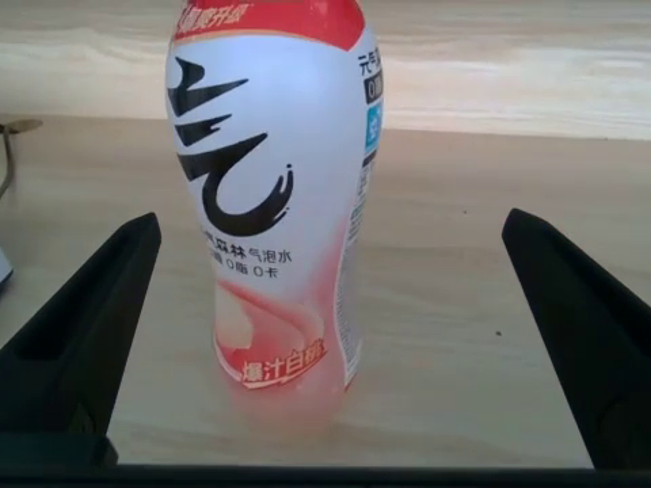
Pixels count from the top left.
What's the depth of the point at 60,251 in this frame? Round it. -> The camera is 12 in from the point at 60,251.
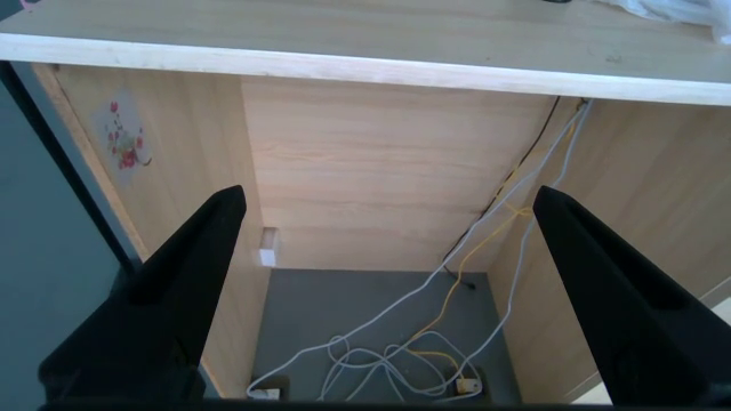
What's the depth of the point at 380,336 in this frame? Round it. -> The camera is 44 in from the point at 380,336.
